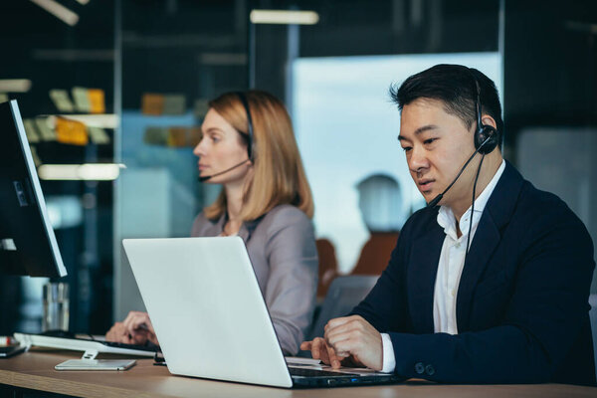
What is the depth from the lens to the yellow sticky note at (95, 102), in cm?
460.9
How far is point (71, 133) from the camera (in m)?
4.574
